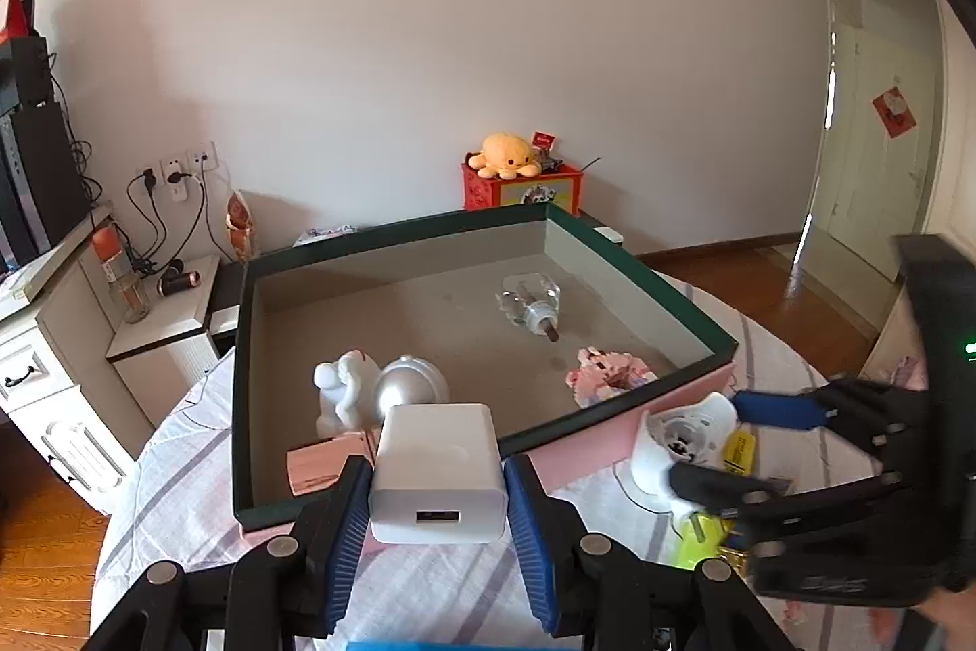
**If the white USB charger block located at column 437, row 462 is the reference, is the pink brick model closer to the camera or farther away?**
farther

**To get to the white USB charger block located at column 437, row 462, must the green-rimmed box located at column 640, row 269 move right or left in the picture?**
left

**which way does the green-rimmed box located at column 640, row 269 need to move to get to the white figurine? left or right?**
left

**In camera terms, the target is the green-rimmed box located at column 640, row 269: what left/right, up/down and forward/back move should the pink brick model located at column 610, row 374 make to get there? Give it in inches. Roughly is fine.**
right: 2, up: 3, forward: 2

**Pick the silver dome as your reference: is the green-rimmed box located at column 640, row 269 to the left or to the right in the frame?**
right

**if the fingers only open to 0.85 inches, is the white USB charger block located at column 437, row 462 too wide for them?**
yep

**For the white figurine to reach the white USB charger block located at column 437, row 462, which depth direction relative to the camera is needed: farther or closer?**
closer

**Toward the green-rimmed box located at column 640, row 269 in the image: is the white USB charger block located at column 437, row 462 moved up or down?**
up

